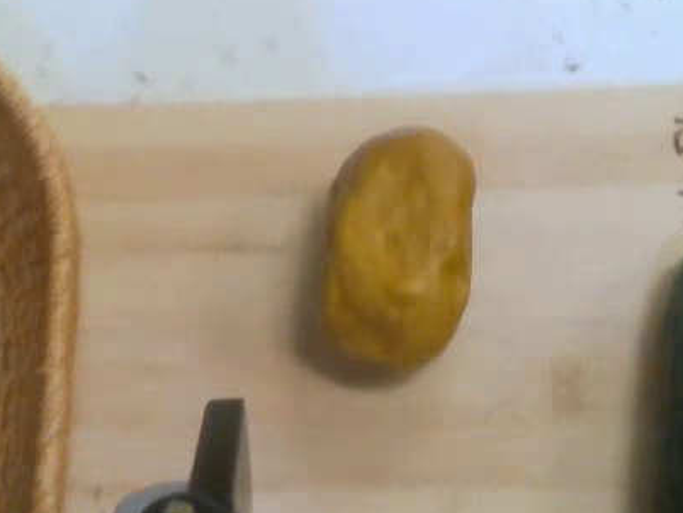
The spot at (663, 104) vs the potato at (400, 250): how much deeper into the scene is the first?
82 mm.
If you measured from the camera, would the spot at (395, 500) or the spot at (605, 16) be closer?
The spot at (395, 500).
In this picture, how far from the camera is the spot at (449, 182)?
394 mm.
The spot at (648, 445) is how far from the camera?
413 mm.
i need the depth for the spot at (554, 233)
442 mm.
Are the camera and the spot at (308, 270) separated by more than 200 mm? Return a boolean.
True
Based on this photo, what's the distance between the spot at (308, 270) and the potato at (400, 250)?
62 mm.
